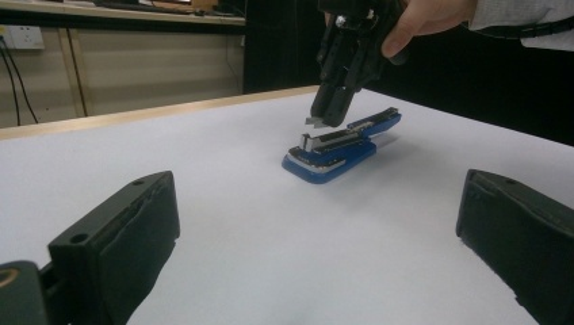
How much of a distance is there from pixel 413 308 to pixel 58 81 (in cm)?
161.6

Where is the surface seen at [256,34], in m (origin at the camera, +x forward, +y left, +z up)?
(1.565, 0.164, 0.685)

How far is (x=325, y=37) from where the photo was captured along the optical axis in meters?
0.317

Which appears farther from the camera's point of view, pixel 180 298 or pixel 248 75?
pixel 248 75

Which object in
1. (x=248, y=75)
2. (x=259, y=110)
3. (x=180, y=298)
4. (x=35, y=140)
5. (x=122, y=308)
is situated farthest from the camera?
(x=248, y=75)

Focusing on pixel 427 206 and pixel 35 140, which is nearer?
pixel 427 206

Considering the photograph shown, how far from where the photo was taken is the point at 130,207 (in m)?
0.069

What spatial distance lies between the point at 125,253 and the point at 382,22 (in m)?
0.286

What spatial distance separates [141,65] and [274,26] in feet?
2.295

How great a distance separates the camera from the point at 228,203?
25.5cm

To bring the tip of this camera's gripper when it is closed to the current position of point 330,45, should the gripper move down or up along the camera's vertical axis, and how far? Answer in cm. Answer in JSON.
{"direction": "up", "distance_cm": 13.3}

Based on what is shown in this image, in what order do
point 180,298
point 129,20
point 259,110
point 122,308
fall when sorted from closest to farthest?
1. point 122,308
2. point 180,298
3. point 259,110
4. point 129,20

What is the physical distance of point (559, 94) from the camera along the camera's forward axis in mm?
678

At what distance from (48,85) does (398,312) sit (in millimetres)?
1613

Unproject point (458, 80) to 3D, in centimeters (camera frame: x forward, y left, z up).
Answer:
(80.7, -47.2, 22.7)

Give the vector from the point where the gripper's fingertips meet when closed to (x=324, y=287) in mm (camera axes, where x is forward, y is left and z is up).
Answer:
(74, -14, -73)

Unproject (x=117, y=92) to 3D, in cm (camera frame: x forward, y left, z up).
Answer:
(145.4, 84.7, 34.8)

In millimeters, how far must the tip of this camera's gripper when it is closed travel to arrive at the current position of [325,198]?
169

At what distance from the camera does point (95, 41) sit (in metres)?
1.316

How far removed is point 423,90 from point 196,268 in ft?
2.868

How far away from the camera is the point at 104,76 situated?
54.77 inches

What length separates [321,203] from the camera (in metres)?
0.270

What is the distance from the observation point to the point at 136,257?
0.069 m

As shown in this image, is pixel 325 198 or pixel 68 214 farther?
pixel 325 198

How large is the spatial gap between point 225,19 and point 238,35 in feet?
0.562

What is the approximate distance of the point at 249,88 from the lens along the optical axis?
5.723ft

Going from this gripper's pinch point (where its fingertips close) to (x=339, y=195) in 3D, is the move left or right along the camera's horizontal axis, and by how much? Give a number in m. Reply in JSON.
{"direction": "right", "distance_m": 0.041}
